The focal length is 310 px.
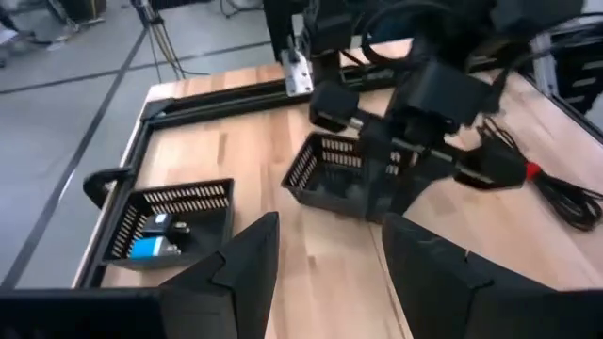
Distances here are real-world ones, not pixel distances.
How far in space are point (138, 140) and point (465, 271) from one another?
612 mm

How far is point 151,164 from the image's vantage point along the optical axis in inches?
21.32

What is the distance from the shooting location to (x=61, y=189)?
5.827 ft

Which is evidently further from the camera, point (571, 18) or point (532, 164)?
point (532, 164)

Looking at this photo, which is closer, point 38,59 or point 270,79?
point 270,79

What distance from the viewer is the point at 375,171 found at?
26.6 centimetres

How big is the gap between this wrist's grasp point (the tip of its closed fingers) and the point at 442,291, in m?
0.047

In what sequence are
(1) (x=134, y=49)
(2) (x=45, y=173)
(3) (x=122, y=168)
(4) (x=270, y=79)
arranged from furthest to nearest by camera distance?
(1) (x=134, y=49)
(2) (x=45, y=173)
(4) (x=270, y=79)
(3) (x=122, y=168)

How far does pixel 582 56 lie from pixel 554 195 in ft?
1.261

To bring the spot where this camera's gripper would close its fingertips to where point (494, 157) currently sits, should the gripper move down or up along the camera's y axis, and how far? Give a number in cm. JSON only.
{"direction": "up", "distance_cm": 3.1}

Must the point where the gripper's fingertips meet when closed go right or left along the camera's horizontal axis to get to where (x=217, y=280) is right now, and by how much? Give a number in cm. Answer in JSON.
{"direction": "left", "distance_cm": 2.7}

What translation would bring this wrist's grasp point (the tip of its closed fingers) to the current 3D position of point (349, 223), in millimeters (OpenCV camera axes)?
(50, 50, 300)

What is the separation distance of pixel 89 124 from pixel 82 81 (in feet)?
2.518

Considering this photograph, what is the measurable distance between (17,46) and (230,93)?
4122 millimetres

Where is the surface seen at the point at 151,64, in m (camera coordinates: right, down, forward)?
(-1.374, -0.969, 2.720)

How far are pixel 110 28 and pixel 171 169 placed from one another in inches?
152.15

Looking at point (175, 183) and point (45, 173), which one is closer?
point (175, 183)

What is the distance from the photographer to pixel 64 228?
158.1 centimetres

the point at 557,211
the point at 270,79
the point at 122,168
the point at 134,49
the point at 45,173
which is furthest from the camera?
the point at 134,49

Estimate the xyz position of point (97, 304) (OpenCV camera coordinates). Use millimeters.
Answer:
(-24, 15, 34)

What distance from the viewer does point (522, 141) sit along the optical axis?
0.465 metres

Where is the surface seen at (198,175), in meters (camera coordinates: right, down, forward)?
(-0.176, 0.005, 0.507)

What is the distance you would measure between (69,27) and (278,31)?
157.83 inches

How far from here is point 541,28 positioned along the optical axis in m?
0.202

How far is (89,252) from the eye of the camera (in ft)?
1.344

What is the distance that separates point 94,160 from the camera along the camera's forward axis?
1.921 m

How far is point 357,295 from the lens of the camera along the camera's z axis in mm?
346
